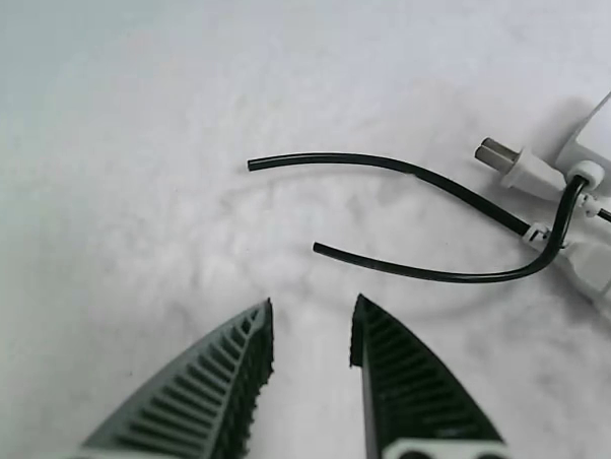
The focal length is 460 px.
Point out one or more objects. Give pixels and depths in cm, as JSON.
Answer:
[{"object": "white two-prong plug", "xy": [513, 167], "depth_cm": 16.6}]

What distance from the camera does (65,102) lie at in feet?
0.625

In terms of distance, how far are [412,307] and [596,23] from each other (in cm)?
15.3

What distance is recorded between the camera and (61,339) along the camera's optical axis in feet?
0.500

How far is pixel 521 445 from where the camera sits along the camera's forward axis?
0.142 metres

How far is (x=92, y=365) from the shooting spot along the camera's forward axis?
14.9 cm

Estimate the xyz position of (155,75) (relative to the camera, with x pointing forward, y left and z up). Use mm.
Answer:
(195, 64, 66)

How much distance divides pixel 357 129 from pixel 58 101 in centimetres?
12.6

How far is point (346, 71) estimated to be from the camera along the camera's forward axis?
0.194 metres

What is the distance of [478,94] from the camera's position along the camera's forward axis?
18.9 centimetres

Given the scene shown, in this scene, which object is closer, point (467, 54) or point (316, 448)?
point (316, 448)

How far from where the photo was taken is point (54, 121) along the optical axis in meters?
0.187

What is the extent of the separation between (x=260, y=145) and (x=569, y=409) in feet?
0.451

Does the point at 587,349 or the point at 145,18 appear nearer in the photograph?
the point at 587,349

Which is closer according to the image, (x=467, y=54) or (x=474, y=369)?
(x=474, y=369)

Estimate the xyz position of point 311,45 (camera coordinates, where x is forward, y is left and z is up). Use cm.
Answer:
(20.0, -0.2, 8.0)

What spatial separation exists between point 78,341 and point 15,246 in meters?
0.045

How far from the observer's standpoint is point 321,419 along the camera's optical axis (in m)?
0.144
